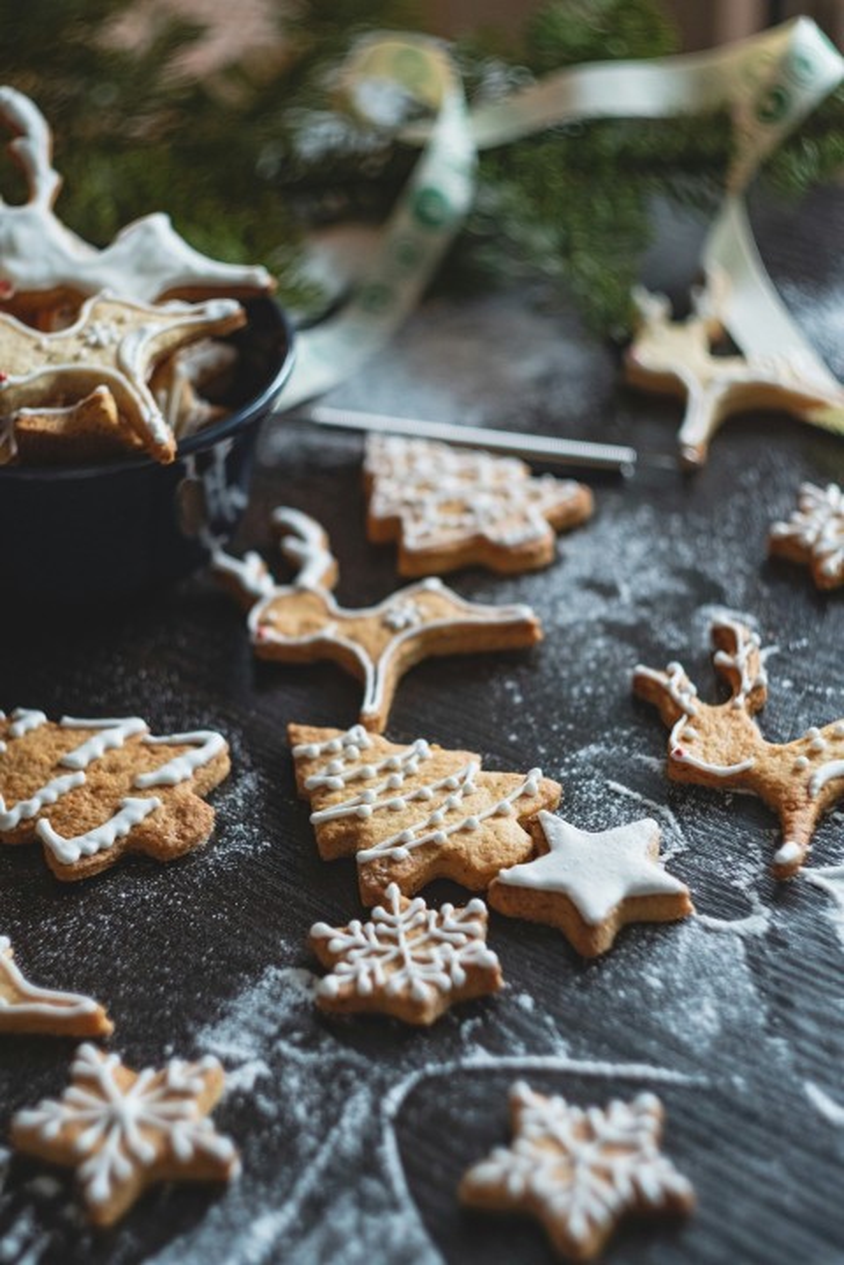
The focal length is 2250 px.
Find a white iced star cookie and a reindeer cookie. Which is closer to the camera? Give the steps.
White iced star cookie: at (579, 1169), depth ≈ 48.8 cm
Reindeer cookie: at (361, 629), depth ≈ 62.4 cm
Comparison: 48.8 < 62.4
Closer to the camera: white iced star cookie
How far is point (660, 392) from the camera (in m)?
0.720
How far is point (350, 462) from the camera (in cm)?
70.1
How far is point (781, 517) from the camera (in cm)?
66.8
